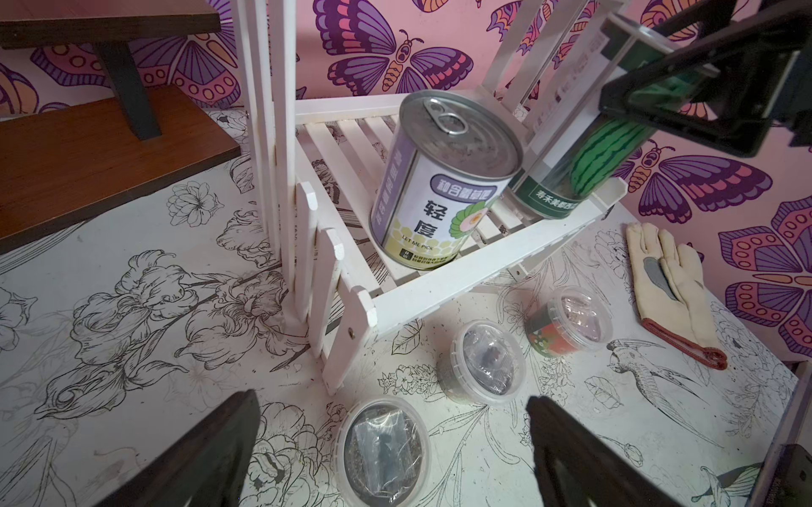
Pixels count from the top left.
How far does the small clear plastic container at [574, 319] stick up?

Around 67 millimetres.

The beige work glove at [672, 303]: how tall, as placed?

Around 22 millimetres.

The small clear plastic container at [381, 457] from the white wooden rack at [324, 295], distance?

Around 116 millimetres.

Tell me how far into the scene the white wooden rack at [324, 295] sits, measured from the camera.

Around 189 millimetres.

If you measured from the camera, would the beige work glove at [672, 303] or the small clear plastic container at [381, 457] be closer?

The small clear plastic container.

